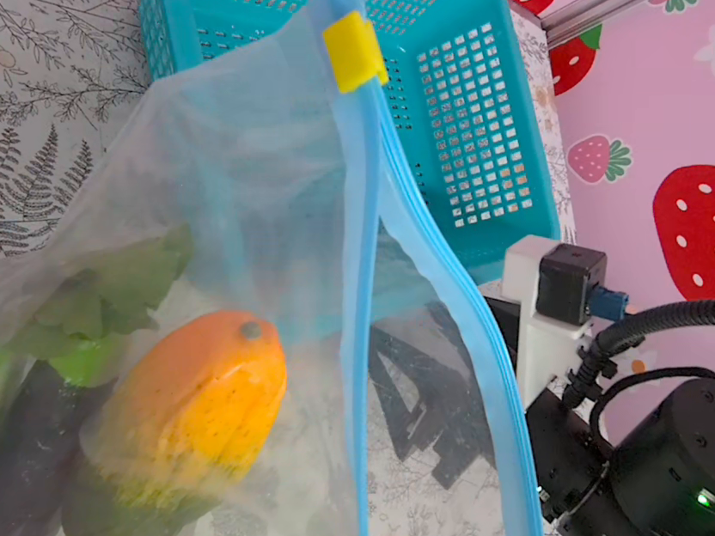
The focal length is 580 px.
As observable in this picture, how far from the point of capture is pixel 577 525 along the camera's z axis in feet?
1.034

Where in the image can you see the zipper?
(365, 210)

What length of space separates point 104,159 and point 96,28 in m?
0.100

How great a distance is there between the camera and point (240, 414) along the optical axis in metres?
0.191

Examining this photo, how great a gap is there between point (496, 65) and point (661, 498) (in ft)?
1.232

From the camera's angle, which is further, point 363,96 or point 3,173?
point 3,173

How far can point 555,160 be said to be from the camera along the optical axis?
787 mm

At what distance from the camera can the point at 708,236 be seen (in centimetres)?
72.7

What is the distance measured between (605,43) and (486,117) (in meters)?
0.415

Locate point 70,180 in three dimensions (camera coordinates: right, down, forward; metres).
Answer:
(-0.169, -0.048, 0.339)

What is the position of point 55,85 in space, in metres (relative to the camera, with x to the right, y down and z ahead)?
(-0.179, -0.102, 0.342)

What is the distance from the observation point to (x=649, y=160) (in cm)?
78.2

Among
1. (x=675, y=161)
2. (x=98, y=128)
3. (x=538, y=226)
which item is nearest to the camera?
(x=98, y=128)

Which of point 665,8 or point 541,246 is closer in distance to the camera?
point 541,246

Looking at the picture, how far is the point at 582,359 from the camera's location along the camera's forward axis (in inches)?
12.19

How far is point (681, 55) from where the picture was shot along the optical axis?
75.7 cm

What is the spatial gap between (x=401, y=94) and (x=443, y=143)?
6.3cm

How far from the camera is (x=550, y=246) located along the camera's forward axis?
0.310 m
